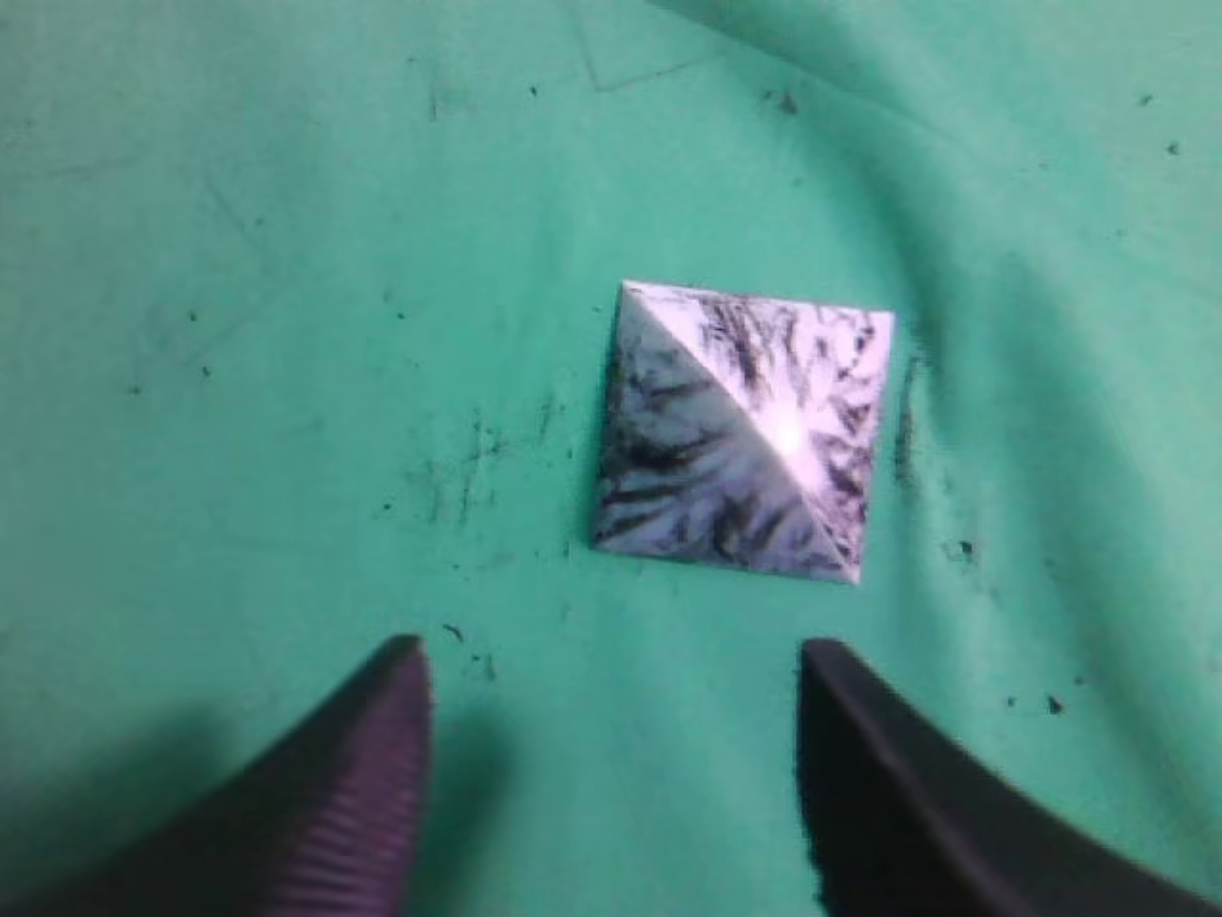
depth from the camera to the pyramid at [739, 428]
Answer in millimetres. The pyramid at [739, 428] sits about 205 mm away.
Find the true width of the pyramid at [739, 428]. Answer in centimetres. 5.8 cm wide.
